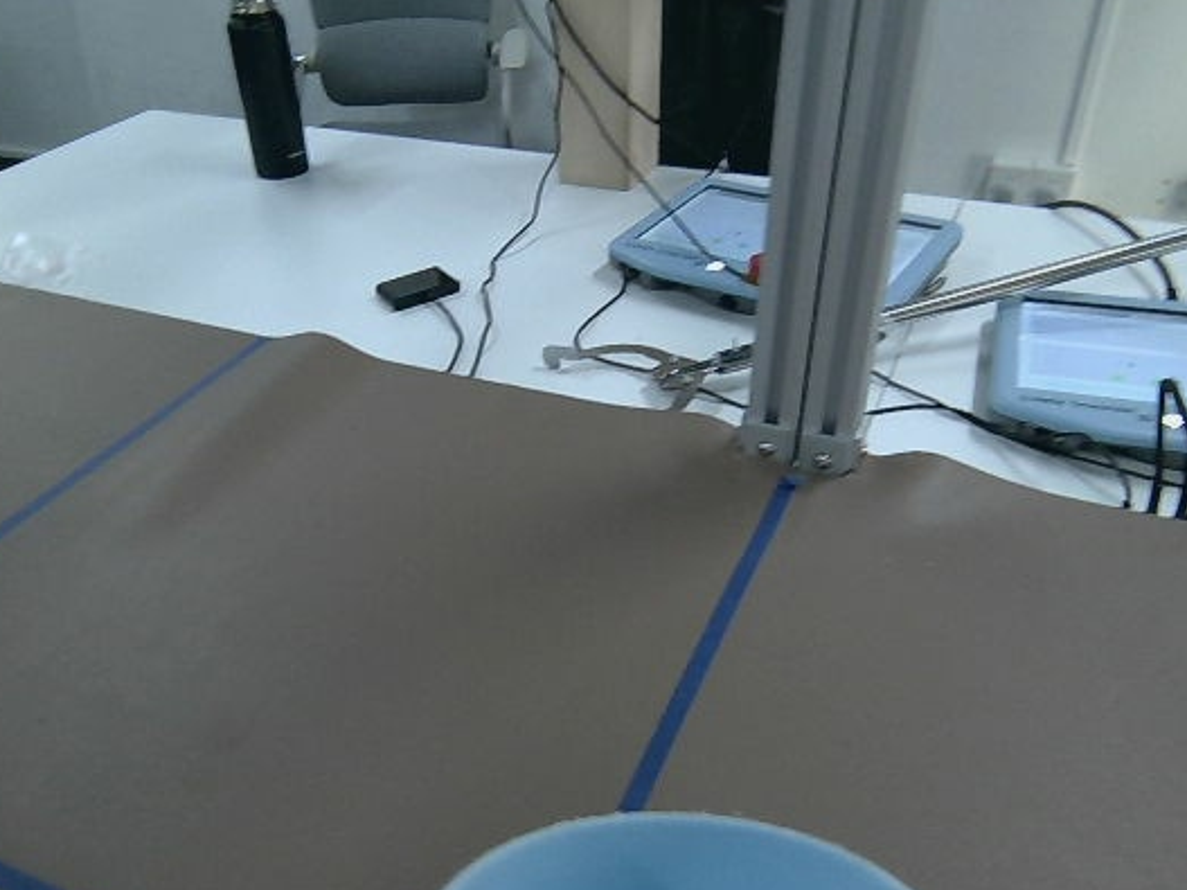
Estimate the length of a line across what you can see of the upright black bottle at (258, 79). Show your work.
Actual size ≈ 6.5 cm
Endpoints: (236, 84), (296, 72)
Size in the image = sqrt((296 - 236)^2 + (84 - 72)^2) = 61 px
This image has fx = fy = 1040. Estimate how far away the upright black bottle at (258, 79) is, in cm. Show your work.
Depth = focal length * actual size / size in the image = 1040 * 6.5 / 61 = 110.8 cm
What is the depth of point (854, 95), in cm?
49.1
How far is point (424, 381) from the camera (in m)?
0.70
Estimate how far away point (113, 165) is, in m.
1.25
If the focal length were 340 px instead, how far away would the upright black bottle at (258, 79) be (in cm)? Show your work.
Depth = focal length * actual size / size in the image = 340 * 6.5 / 61 = 36.2 cm
